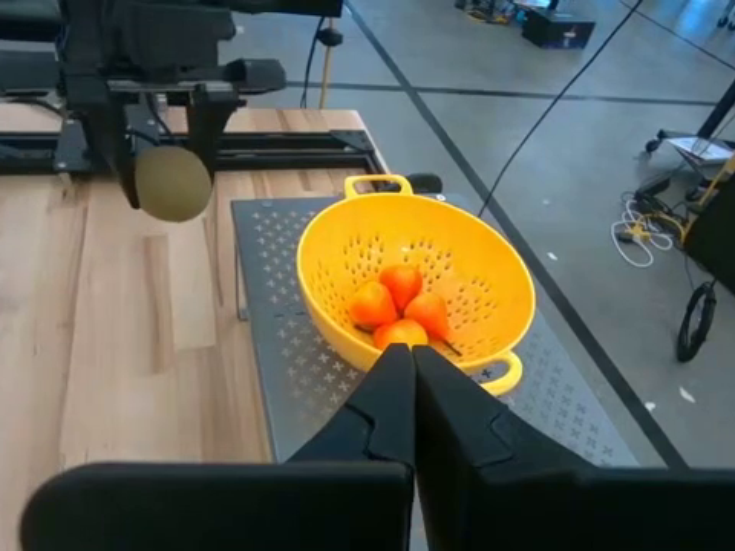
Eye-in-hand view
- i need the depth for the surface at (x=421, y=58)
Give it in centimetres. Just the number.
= 349.2
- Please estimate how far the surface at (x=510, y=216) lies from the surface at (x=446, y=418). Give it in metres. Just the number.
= 2.335
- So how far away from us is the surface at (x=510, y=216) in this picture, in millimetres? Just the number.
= 2296
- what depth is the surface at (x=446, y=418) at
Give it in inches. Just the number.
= 2.9
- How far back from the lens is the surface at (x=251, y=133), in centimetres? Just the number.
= 78.7
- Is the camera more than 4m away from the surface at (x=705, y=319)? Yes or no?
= No.
